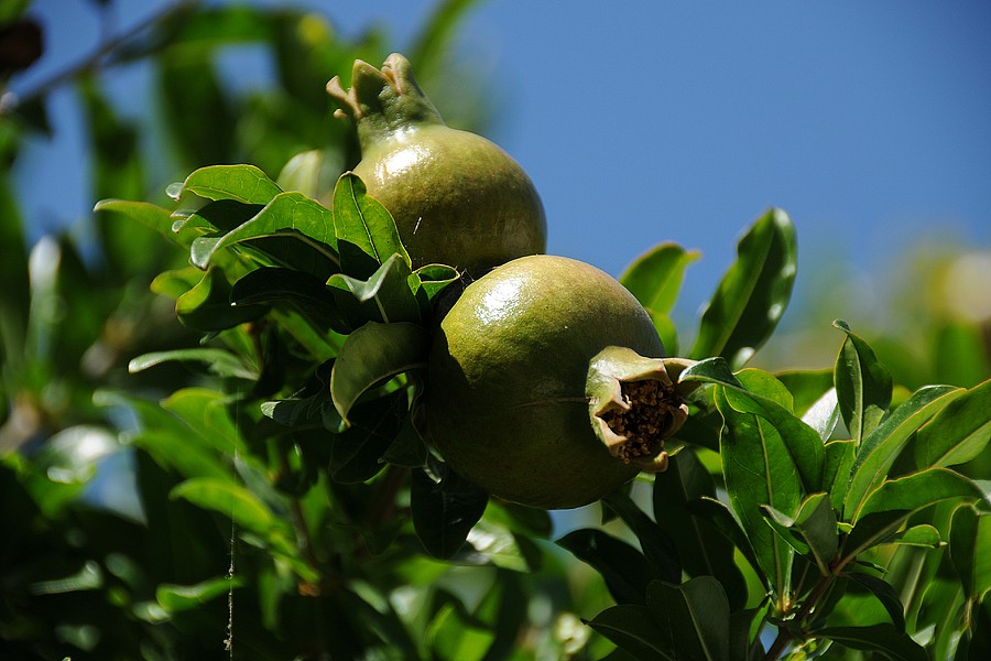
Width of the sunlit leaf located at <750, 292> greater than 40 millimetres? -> No
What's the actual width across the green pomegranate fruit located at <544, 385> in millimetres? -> 65
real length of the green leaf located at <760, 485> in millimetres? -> 60
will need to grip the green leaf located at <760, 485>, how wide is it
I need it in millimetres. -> 20
